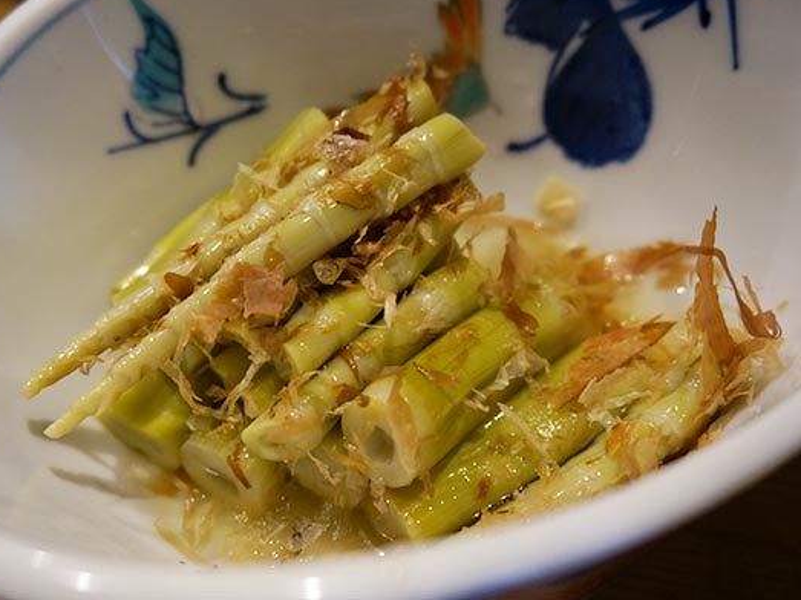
For real, which is bigger: the bamboo shoot stalk at (300, 241) or the pile of vegetable stalks at (400, 343)? Answer in JSON. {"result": "pile of vegetable stalks"}
